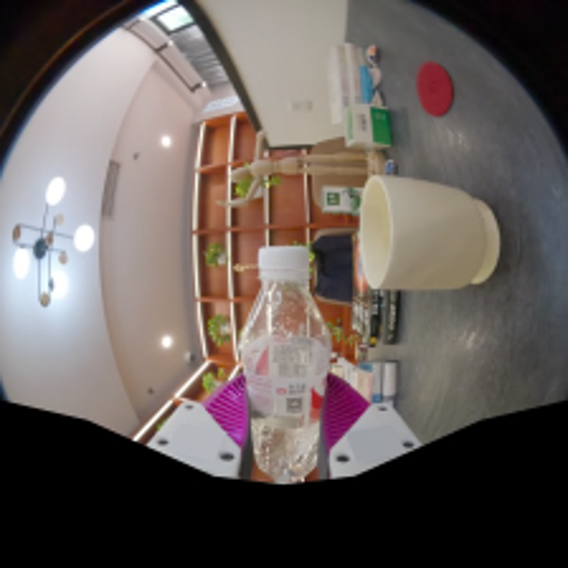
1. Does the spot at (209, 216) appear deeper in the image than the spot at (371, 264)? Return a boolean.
true
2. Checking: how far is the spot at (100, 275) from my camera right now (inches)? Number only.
46.0
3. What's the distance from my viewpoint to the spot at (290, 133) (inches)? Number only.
41.7
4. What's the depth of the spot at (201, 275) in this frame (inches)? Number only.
101.1
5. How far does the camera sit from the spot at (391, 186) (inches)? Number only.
4.6
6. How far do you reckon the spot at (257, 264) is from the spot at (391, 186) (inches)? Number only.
95.1
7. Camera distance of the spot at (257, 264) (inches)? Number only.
98.4
